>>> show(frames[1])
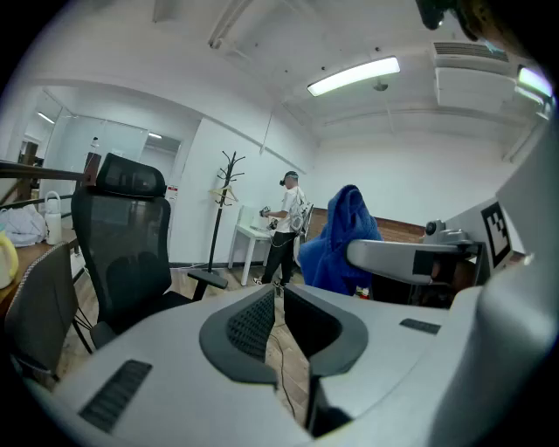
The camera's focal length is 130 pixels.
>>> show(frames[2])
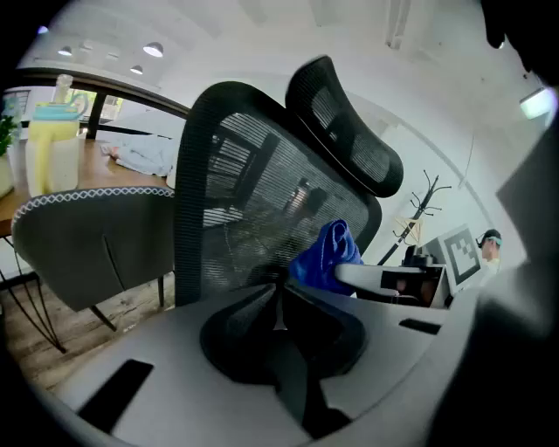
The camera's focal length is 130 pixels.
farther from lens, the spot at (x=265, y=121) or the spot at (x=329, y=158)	the spot at (x=329, y=158)
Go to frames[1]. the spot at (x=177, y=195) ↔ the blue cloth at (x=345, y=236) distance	1.9 m
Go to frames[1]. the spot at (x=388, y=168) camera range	1.9 m
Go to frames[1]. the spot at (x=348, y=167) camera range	2.5 m
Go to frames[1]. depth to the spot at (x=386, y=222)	1.9 m
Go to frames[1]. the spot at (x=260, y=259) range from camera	2.5 m
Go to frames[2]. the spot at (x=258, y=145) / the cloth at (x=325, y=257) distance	0.2 m
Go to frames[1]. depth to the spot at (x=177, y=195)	1.5 m
